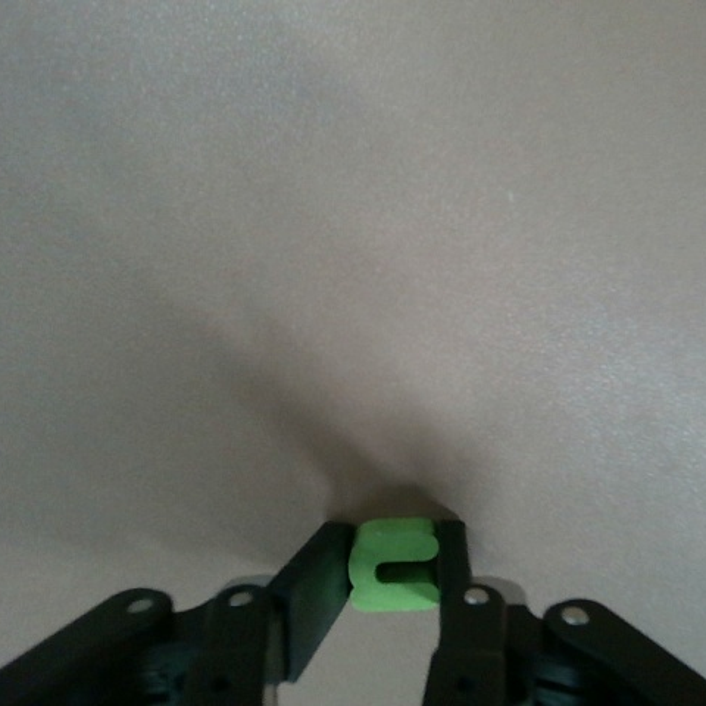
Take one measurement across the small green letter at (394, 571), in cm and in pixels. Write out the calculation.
True span ≈ 2.3 cm
Opposite edges: (394, 518), (394, 611)
Span in pixels = 611 - 518 = 93 px
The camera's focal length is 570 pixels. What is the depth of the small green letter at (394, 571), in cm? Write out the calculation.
Depth = focal length * true span / span in pixels = 570 * 2.3 / 93 = 14.1 cm
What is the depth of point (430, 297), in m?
0.14
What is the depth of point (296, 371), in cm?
14.3
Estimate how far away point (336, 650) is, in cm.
15.9
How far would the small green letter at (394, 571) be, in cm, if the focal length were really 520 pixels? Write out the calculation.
Depth = focal length * true span / span in pixels = 520 * 2.3 / 93 = 12.9 cm
